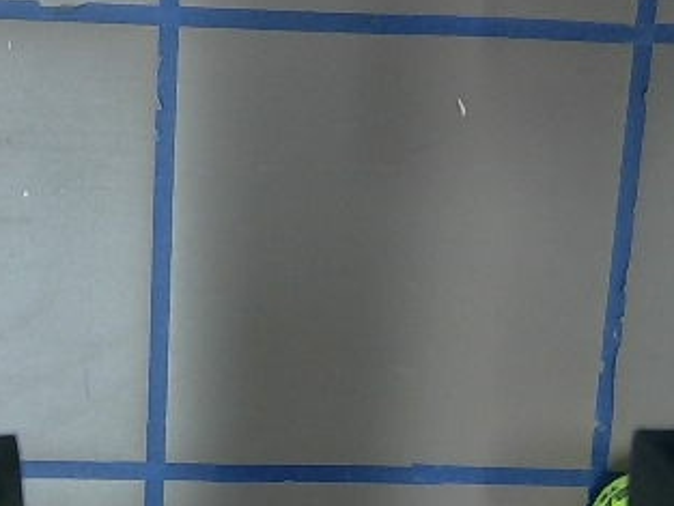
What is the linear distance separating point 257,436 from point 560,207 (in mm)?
196

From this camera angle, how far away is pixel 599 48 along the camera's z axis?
511 mm

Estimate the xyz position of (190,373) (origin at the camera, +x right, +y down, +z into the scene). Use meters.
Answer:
(-0.076, 0.062, 0.519)

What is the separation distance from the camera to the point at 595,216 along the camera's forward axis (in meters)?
0.530

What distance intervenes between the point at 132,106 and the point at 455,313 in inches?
7.73

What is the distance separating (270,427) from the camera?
531 mm

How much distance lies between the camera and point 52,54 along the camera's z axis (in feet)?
1.562

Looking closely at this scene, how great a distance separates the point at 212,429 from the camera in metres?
0.527

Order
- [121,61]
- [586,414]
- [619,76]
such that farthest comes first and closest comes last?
[586,414], [619,76], [121,61]

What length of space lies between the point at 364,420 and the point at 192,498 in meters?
0.100

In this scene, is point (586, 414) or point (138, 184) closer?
point (138, 184)

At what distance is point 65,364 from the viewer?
510mm

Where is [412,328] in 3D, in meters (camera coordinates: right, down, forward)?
(0.039, 0.039, 0.530)

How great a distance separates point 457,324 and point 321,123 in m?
0.127

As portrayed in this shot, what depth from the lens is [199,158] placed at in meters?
0.496

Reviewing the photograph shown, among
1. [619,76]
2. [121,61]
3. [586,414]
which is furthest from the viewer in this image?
[586,414]

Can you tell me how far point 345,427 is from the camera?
537 millimetres

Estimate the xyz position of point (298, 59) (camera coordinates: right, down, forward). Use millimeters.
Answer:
(-19, -95, 492)

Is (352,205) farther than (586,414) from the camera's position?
No

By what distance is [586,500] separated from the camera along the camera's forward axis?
56.3cm

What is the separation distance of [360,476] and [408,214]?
0.143m

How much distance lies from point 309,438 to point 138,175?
0.165 m

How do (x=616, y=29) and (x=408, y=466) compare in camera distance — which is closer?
(x=616, y=29)
